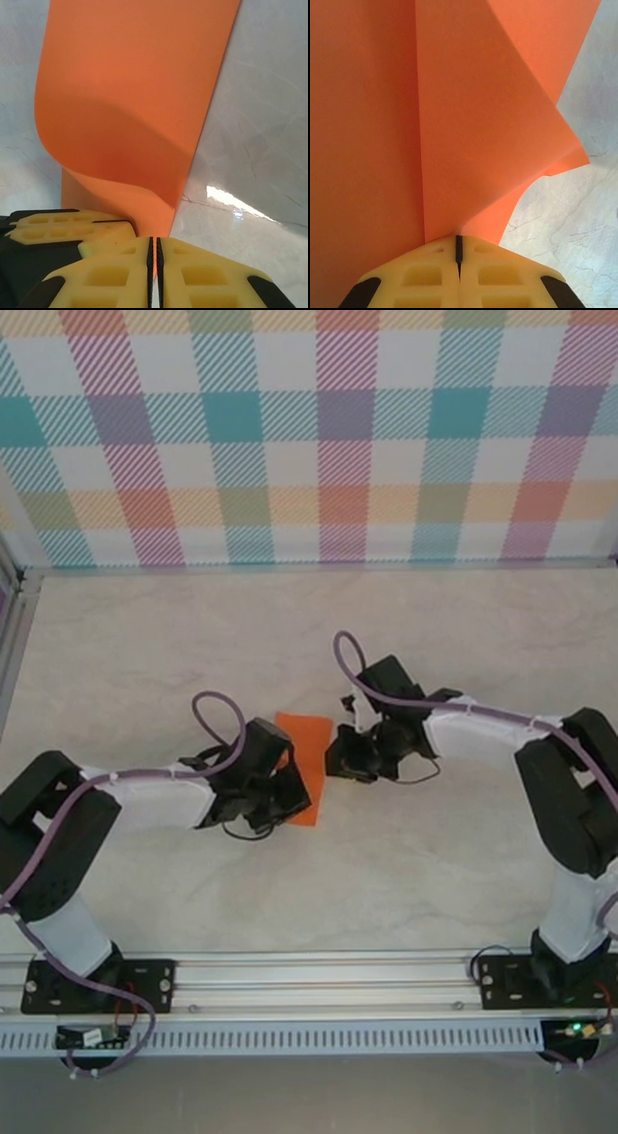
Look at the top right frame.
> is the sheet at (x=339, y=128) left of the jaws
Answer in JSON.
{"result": true}
